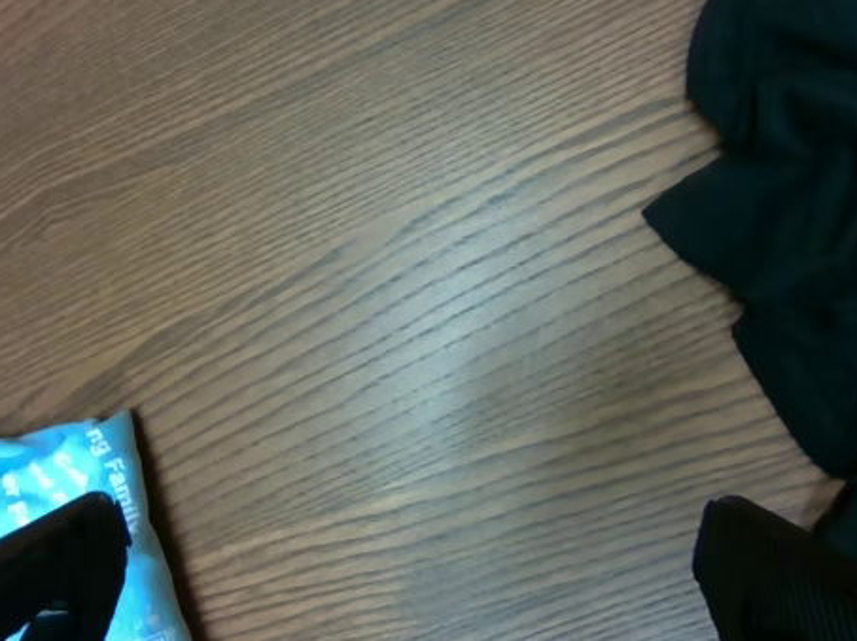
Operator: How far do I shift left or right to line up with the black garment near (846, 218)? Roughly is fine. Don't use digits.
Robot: Seventeen centimetres right
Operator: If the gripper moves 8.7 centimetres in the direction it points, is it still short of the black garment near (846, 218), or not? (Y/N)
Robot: Y
